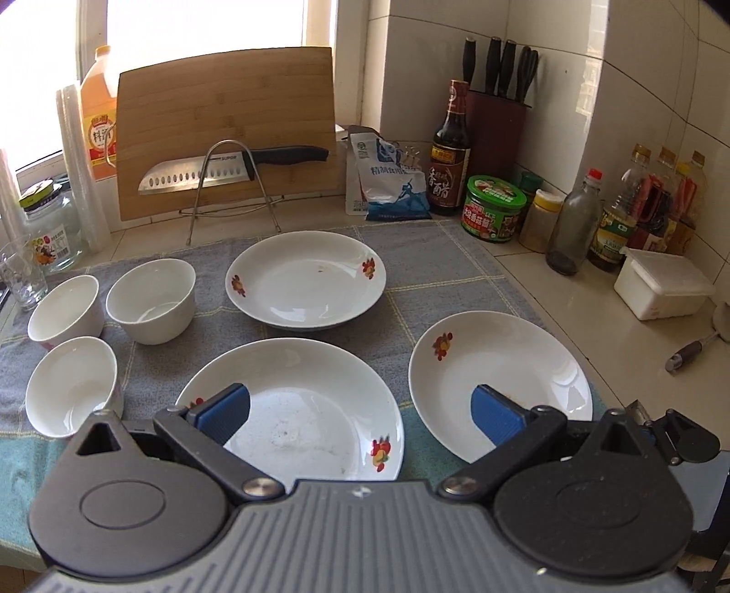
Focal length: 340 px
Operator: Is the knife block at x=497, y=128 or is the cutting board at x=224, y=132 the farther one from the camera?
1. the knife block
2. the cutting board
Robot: 1. the knife block
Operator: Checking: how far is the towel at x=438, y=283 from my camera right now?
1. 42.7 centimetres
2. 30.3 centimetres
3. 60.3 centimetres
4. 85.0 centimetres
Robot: 1. 42.7 centimetres
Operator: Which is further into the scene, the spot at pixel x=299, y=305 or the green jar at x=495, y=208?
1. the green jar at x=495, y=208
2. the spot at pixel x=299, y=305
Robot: 1. the green jar at x=495, y=208
